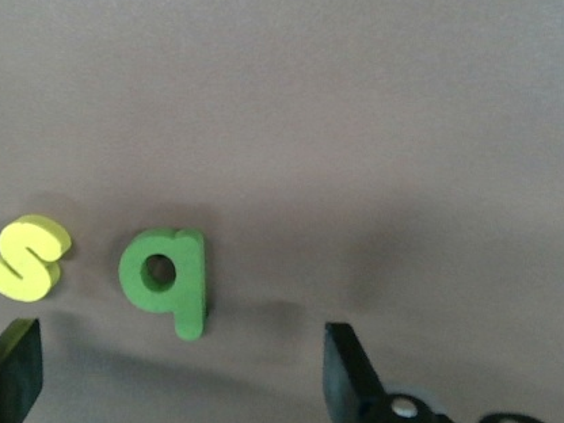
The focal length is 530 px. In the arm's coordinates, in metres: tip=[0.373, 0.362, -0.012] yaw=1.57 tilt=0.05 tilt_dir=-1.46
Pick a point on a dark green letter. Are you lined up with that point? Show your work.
Dark green letter: at (167, 278)
Going straight down, the gripper lands at: (187, 338)
Gap right in the image ≈ -0.006 m
Gap up in the image ≈ 0.020 m
Image right, in the arm's axes = (cos(yaw), sin(yaw)) = (cos(1.57), sin(1.57)) = (0.001, 1.000)
Image up, in the arm's axes = (-sin(yaw), cos(yaw)) = (-1.000, 0.001)
Move = gap right * image right + gap up * image up = -0.006 * (0.001, 1.000) + 0.020 * (-1.000, 0.001) = (-0.020, -0.006) m
Target = tip + move = (0.373, 0.362) + (-0.020, -0.006) = (0.353, 0.356) m
Distance to move = sqrt((-0.020)^2 + (-0.006)^2) = 0.021 m
Lined up (within 0.02 m)? 0.021 >= 0.02, so no
